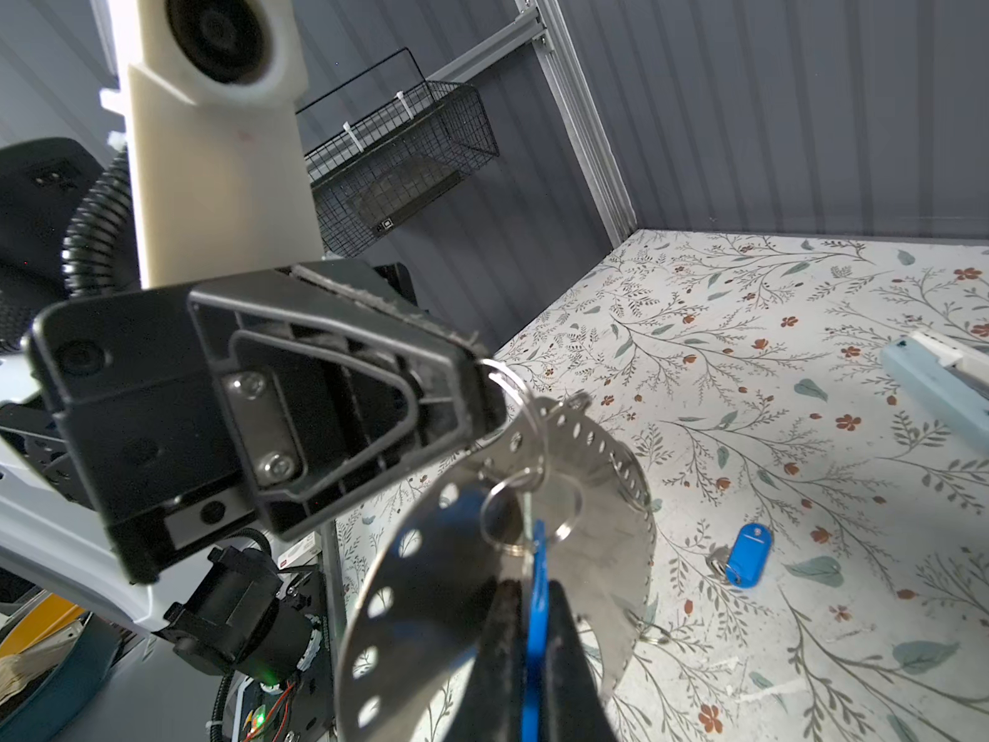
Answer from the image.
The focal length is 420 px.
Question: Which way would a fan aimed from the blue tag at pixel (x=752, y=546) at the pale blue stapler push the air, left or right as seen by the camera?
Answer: right

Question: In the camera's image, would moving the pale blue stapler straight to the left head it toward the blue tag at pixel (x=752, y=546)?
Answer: yes

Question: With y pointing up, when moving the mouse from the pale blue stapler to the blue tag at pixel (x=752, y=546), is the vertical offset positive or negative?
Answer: negative

